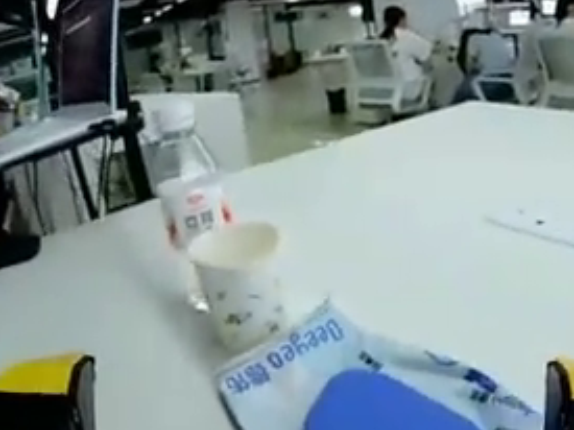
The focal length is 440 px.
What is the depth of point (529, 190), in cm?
51.3
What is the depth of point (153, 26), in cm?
478.7
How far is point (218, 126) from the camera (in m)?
2.09
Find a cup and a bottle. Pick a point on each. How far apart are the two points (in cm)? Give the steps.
Cup: pixel (236, 303), depth: about 28.3 cm
Bottle: pixel (184, 174), depth: about 33.4 cm
Gap in the image plane: about 10.0 cm
Depth gap = 33.4 - 28.3 = 5.1 cm
Distance = sqrt(gap in the image plane^2 + depth gap^2) = sqrt(10.0^2 + 5.1^2) = 11.2 cm
